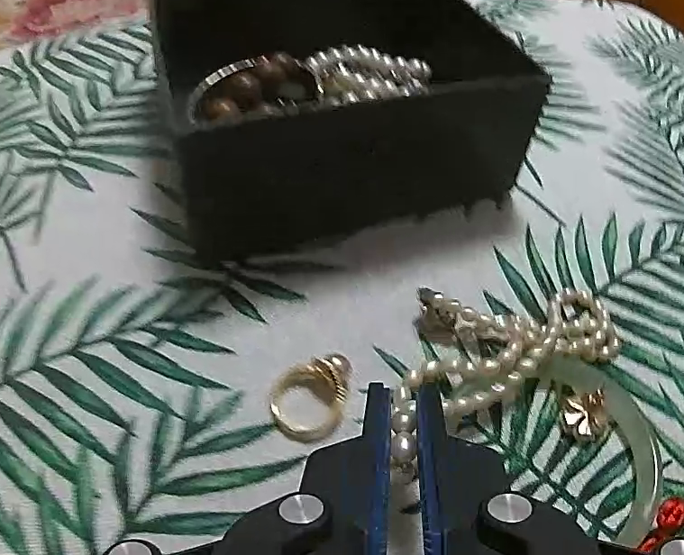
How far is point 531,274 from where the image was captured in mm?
192

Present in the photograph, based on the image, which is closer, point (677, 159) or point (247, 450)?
point (247, 450)

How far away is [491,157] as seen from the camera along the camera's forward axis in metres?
0.194

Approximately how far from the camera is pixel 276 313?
0.176m

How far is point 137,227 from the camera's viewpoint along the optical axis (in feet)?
0.638

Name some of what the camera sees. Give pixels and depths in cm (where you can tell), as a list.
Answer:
- gold ring (308, 394)
- pearl necklace (500, 362)
- black box (351, 155): 16.8 cm
- pale green bangle (640, 461)

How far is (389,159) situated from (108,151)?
0.126 m

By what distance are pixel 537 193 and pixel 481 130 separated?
2.19 inches

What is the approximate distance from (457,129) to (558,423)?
0.100 m

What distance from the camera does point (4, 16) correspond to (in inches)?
35.46

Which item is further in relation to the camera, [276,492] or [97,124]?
[97,124]

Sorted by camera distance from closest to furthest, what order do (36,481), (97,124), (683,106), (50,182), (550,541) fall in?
(550,541) → (36,481) → (50,182) → (97,124) → (683,106)

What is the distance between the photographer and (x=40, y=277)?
177mm

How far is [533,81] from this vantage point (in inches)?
6.73

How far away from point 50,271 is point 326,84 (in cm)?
13.5

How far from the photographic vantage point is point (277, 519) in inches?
3.16

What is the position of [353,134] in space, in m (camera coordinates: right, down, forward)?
(0.003, -0.043, 0.162)

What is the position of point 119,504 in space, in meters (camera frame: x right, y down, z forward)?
(-0.061, 0.061, 0.133)
